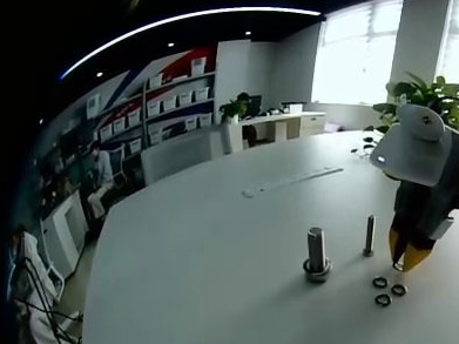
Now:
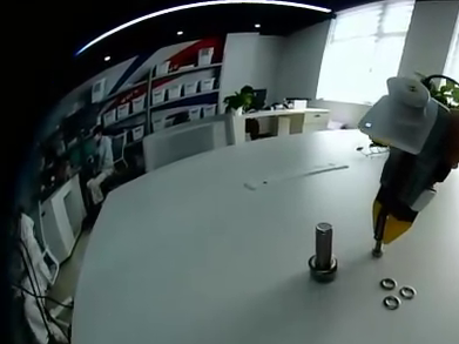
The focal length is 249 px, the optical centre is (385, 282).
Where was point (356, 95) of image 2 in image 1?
[351, 97]
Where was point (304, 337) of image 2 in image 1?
[301, 337]
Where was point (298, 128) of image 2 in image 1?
[295, 132]
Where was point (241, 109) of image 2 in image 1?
[237, 117]
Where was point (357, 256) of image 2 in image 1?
[349, 257]
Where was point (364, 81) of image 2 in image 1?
[358, 82]
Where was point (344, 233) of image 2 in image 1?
[339, 235]
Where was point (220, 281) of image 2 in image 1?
[221, 288]
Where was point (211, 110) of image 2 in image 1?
[208, 119]
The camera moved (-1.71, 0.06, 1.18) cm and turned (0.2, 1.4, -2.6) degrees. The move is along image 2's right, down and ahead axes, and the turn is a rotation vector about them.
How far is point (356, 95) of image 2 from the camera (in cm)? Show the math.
Match in image 1: (351, 97)
Lens distortion: too large to triangulate
Depth ≈ 287.5 cm
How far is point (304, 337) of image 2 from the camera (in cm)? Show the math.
Match in image 1: (301, 337)
Lens distortion: too large to triangulate
Depth ≈ 22.7 cm
